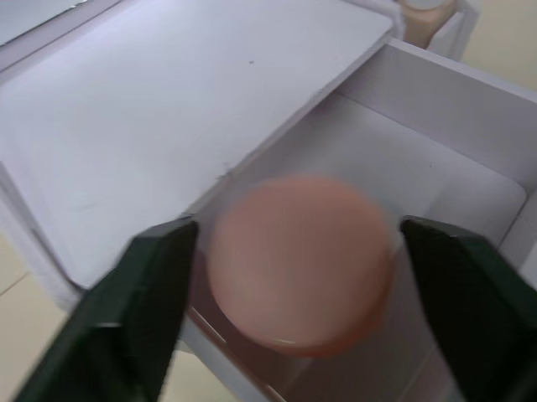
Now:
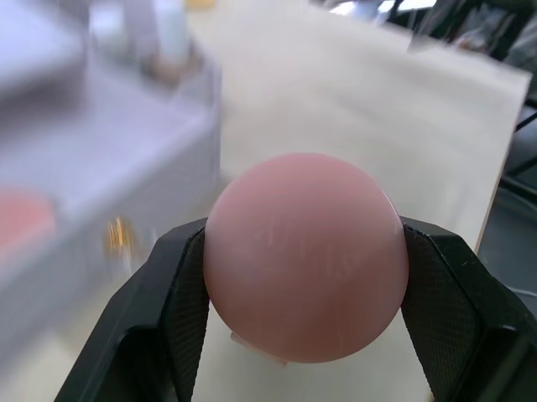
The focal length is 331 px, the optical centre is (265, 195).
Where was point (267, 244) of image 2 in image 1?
moved
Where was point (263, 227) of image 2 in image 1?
moved
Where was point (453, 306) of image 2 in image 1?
on the gripper
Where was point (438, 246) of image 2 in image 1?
on the gripper
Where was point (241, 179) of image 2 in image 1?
moved
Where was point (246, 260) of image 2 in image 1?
moved
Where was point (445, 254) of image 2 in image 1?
on the gripper
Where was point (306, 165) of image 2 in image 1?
moved
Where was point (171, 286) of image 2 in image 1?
on the gripper
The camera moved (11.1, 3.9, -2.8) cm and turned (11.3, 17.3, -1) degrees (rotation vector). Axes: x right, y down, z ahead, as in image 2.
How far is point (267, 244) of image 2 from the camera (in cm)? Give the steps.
In image 1: it moved, so can't triangulate
Depth by eye ≈ 7.8 cm
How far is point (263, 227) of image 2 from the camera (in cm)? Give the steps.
In image 1: it moved, so can't triangulate
Depth by eye ≈ 7.9 cm
